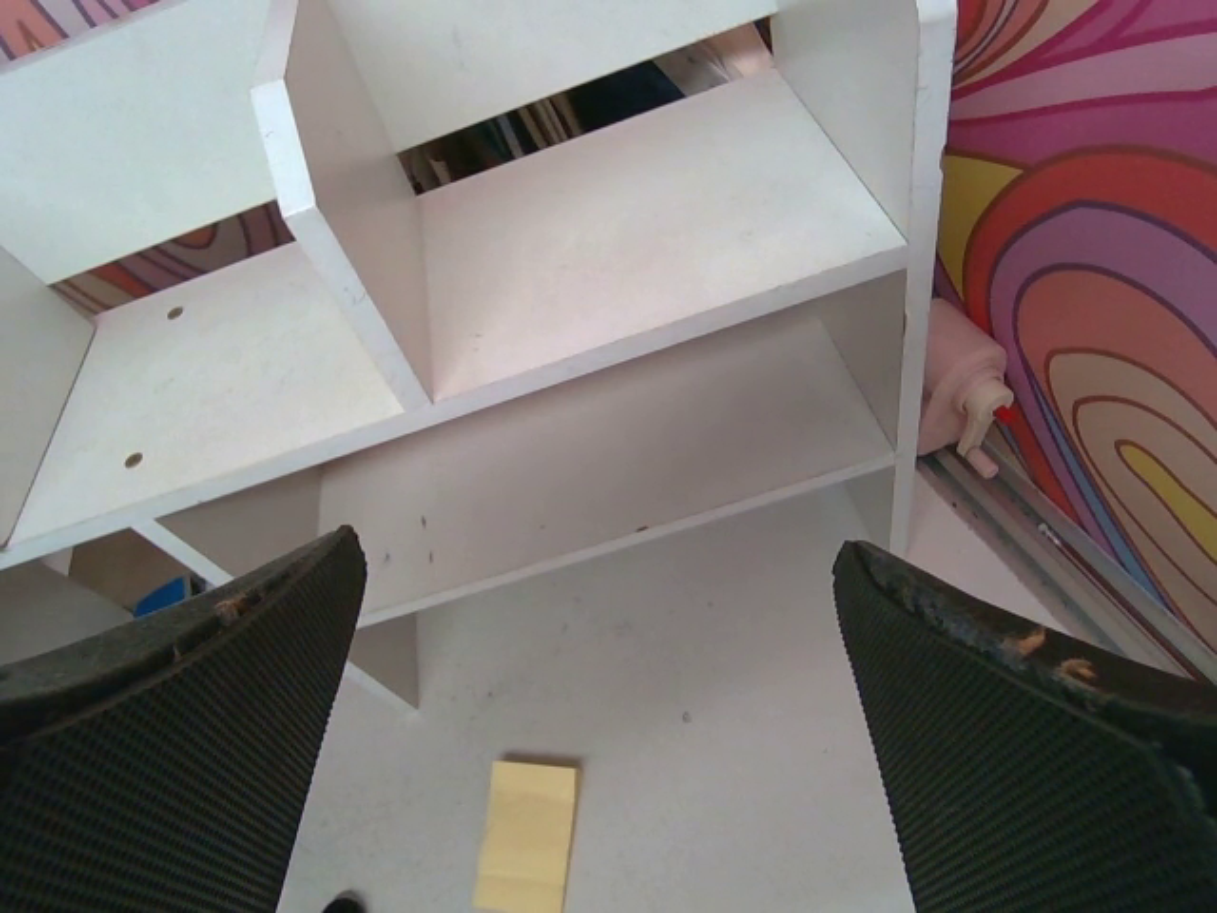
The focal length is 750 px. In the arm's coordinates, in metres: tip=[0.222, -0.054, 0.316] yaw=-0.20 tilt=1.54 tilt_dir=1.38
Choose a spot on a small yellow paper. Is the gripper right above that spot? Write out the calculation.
Small yellow paper: pixel (529, 818)
Spot straight below the gripper: (765, 856)
Gap right in the picture ≈ -0.128 m
Gap up in the picture ≈ 0.023 m
Picture right, in the arm's axes = (cos(yaw), sin(yaw)) = (cos(-0.20), sin(-0.20)) = (0.980, -0.199)
Picture up, in the arm's axes = (-sin(yaw), cos(yaw)) = (0.199, 0.980)
Move = gap right × picture right + gap up × picture up = -0.128 × (0.980, -0.199) + 0.023 × (0.199, 0.980) = (-0.121, 0.048) m
New position = tip + move = (0.222, -0.054) + (-0.121, 0.048) = (0.101, -0.006) m
Length of the move = √((-0.121)² + 0.048²) = 0.130 m
Lined up (within 0.02 m)? 0.130 ≥ 0.02, so no
